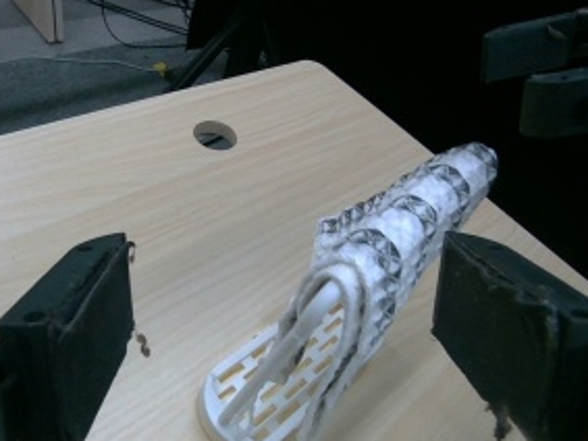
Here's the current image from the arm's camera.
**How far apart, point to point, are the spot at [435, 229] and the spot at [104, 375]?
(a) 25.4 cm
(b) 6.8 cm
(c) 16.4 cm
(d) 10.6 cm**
(c)

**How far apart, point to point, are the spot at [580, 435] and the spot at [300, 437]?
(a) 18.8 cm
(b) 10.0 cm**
(a)

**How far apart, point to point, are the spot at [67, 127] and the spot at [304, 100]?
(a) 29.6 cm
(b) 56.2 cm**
(a)

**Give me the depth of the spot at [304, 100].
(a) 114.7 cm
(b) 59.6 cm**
(b)

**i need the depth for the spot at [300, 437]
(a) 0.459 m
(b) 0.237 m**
(b)

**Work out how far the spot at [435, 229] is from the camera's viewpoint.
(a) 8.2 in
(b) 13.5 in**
(a)

